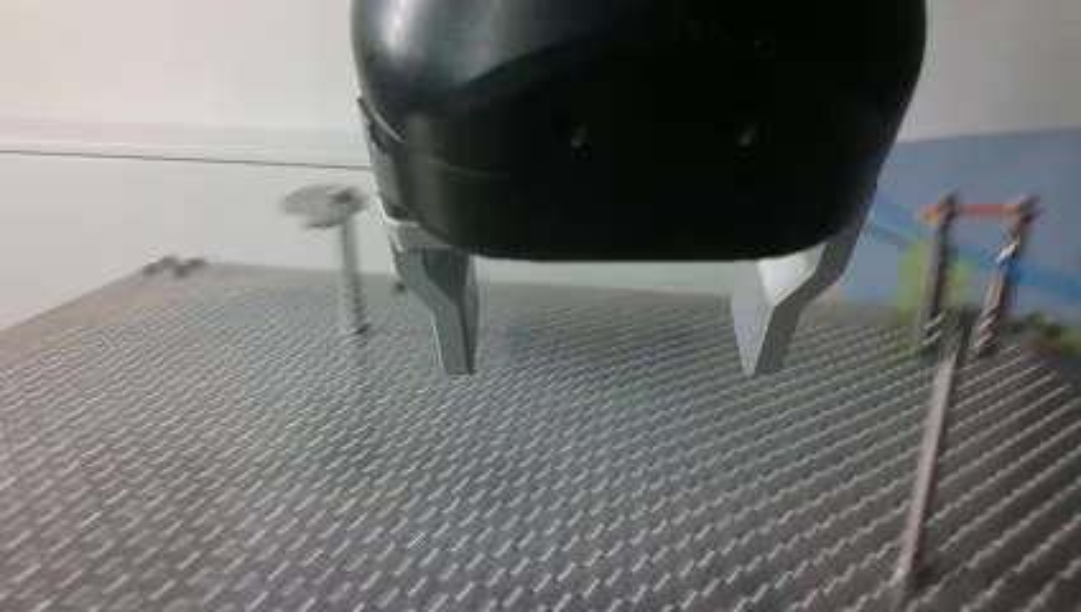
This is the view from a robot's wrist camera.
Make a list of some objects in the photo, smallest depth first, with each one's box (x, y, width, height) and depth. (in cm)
- silver metal rod: [895, 311, 76, 293], 29.4 cm
- metal stand with orange bar: [913, 194, 125, 163], 29.5 cm
- silver metal rod: [339, 217, 28, 117], 58.9 cm

